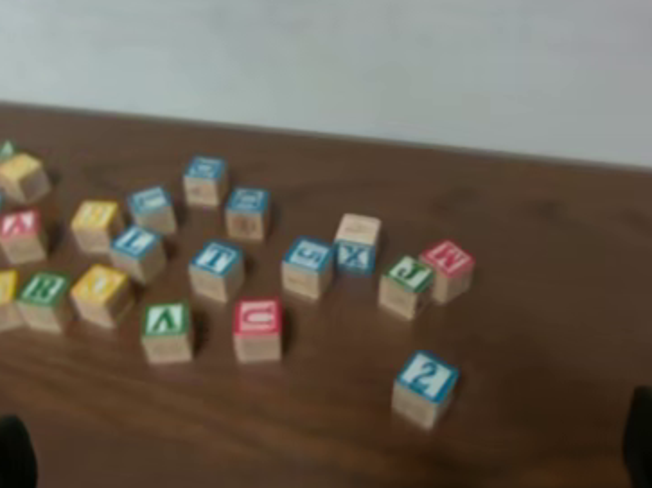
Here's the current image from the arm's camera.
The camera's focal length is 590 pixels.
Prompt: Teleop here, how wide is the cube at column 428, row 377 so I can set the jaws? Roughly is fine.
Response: 3 centimetres

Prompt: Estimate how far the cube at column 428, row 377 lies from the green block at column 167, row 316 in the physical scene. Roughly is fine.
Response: 18 centimetres

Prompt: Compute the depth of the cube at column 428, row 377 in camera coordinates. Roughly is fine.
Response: 36 centimetres

